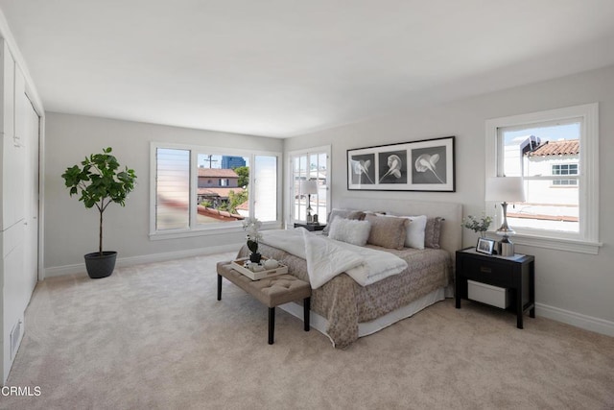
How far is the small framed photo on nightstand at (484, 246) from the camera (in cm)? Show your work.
Edges: (476, 244), (494, 248)
Physical span ~ 20.0 cm
Span in pixels = sqrt((494 - 476)**2 + (248 - 244)**2) = 18 px
Focal length ~ 300 px
Depth = focal length * physical span / span in pixels = 300 * 20.0 / 18 = 333.3 cm
